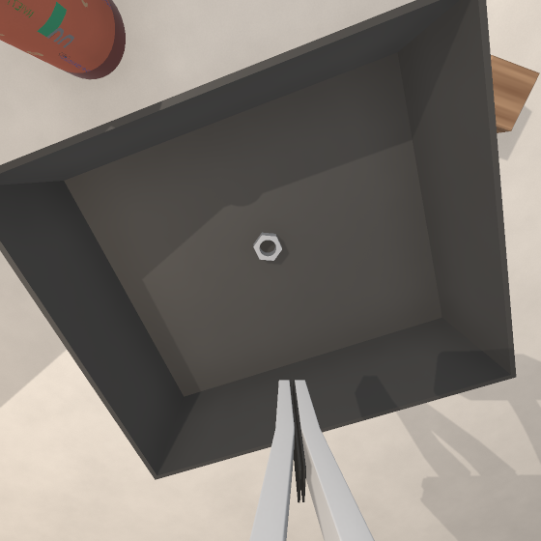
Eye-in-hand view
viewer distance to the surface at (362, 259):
24.3 cm.
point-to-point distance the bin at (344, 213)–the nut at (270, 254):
6.5 cm.
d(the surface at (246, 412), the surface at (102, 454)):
18.7 cm.
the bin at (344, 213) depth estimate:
23.1 cm.
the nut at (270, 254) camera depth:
23.2 cm.
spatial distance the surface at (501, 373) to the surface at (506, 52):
21.5 cm.
